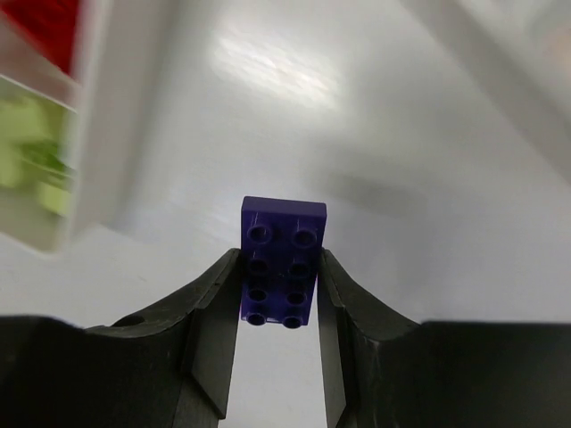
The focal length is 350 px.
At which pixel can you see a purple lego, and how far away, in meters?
(284,268), 0.141 meters

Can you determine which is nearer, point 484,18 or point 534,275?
point 484,18

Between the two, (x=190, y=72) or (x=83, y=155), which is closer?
(x=83, y=155)

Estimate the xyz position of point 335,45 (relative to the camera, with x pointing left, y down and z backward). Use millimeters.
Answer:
(-24, -94, -198)

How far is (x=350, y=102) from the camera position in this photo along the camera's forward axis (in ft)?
0.678

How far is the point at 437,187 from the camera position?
0.212 m

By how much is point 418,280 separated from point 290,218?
0.461 feet

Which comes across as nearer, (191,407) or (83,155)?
(191,407)

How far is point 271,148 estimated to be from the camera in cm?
22.4

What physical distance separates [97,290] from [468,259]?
286 mm

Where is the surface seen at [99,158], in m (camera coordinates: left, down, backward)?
(0.112, -0.031, -0.201)

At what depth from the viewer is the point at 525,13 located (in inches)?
6.89

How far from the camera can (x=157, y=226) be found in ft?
0.849

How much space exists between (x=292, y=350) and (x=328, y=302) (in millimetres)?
197

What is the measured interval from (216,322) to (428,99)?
0.170 m

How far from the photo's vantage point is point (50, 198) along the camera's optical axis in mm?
230

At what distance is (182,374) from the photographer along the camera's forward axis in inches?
2.72

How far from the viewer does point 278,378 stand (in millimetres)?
282
